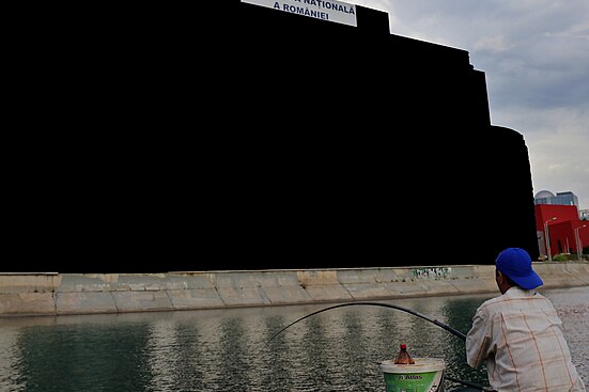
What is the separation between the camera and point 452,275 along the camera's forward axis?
45.6 meters

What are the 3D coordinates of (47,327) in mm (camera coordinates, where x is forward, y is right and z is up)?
(21533, -8725, -4638)

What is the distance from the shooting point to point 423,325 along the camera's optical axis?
18.6 m

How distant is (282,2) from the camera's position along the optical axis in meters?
46.4

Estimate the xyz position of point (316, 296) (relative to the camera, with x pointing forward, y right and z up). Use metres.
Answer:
(37.37, 1.41, -6.22)

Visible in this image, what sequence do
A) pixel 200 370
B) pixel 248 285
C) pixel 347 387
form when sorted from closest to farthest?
pixel 347 387 < pixel 200 370 < pixel 248 285

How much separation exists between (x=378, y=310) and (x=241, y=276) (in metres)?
10.8

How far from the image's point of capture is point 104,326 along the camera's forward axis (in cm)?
2172

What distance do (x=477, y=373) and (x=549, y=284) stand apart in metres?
48.3

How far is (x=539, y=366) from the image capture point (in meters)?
4.69

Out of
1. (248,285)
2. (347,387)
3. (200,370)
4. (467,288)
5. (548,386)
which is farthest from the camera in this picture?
(467,288)

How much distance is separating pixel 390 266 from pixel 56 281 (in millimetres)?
25128

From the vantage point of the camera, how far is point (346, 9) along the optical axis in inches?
1968

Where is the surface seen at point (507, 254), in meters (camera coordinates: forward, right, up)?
(5.16, 1.84, -0.51)

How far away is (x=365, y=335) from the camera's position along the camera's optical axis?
16.1 m

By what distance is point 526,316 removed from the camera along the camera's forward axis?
16.0 ft

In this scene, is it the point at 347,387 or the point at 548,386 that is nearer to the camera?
the point at 548,386

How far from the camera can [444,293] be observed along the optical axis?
43.2 metres

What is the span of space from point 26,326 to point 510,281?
20.9 metres

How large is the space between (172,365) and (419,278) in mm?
33929

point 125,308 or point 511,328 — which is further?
point 125,308

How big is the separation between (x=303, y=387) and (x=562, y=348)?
5298 millimetres

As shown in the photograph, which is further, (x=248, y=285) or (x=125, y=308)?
(x=248, y=285)
